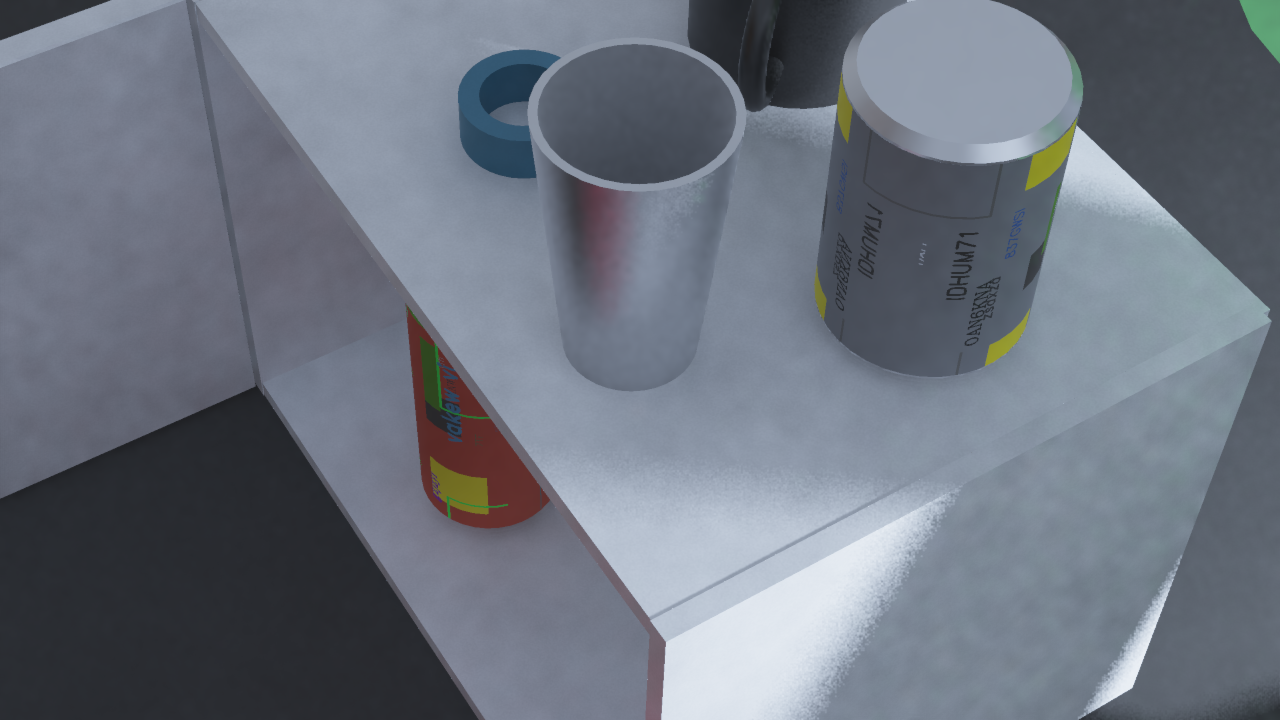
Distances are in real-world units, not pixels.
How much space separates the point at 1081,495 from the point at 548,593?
0.907 feet

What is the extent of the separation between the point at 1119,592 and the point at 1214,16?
478 mm

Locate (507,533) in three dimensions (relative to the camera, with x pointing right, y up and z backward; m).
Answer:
(-0.059, -0.077, -0.975)

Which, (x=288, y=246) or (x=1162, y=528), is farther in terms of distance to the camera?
(x=288, y=246)

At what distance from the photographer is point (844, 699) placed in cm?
77.4

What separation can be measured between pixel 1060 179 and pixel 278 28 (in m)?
0.317

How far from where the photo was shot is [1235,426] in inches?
40.70

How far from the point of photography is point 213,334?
0.990 metres

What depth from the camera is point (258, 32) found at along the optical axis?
2.736 feet

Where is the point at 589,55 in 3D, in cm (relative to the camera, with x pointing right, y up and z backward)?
(-1.6, 9.4, -67.7)

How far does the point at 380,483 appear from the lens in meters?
0.990

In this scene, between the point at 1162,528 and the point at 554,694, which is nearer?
the point at 1162,528

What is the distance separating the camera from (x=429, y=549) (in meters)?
0.968

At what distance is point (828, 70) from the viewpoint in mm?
801

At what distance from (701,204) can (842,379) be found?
0.106m

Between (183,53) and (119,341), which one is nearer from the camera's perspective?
(183,53)

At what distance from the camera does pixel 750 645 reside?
2.299 ft
